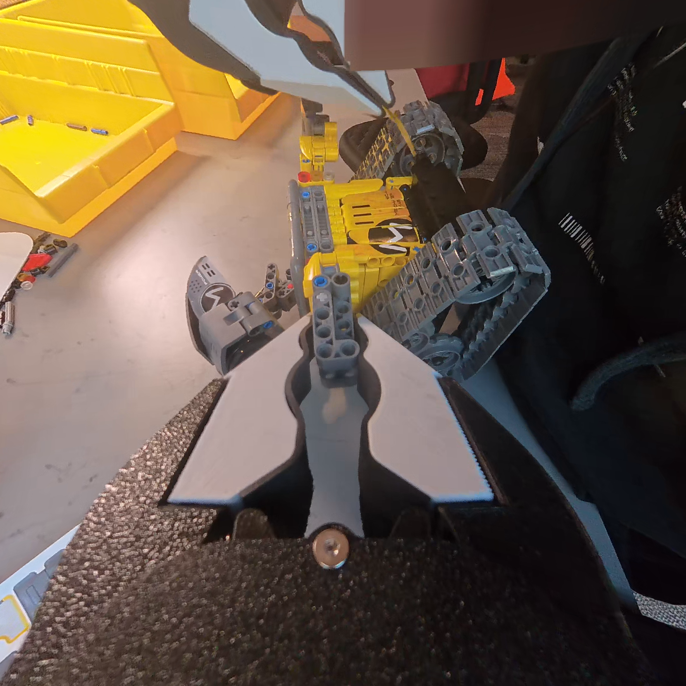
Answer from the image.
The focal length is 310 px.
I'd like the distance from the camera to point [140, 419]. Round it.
22 cm.
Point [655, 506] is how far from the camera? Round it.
16 cm.
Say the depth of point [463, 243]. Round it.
14 cm.
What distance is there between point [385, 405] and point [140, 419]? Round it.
21 cm.
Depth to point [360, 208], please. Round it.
19 cm.
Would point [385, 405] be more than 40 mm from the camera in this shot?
Yes.
